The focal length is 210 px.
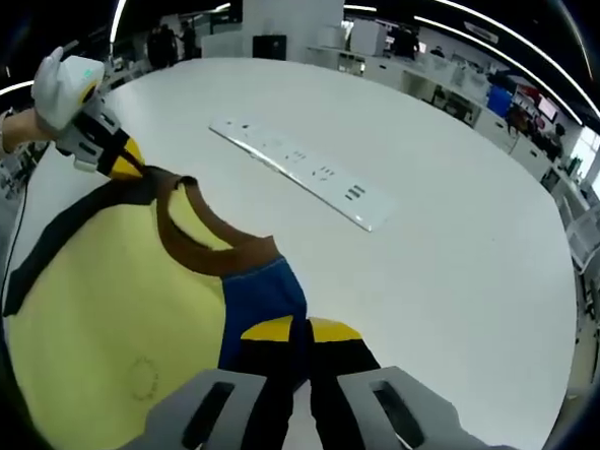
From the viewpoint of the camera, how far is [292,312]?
128mm

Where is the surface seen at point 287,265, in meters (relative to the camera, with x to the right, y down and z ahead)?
(-0.009, 0.028, 0.148)

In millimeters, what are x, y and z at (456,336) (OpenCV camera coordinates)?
(125, 90, 121)

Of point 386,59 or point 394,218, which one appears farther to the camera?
point 386,59

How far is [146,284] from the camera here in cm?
13.5

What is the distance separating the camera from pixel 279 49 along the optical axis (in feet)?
6.173

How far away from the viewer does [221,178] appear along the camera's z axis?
222 millimetres

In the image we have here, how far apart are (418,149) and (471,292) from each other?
0.238 metres

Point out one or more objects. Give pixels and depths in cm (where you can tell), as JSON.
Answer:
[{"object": "blue shoulder", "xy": [263, 298], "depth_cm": 13.3}, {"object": "dark shoulder panel", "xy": [72, 223]}, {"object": "garment", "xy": [103, 325]}]

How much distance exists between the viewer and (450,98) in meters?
2.581

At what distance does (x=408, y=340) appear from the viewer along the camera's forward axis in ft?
0.406

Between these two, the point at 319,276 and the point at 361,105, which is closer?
the point at 319,276

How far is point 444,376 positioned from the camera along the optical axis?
102 mm

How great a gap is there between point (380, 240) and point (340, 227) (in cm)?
3.7

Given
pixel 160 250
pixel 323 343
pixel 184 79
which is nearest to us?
pixel 323 343

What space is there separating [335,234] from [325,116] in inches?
10.04

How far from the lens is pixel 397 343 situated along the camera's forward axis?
0.403ft

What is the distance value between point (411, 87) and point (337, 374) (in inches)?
98.96
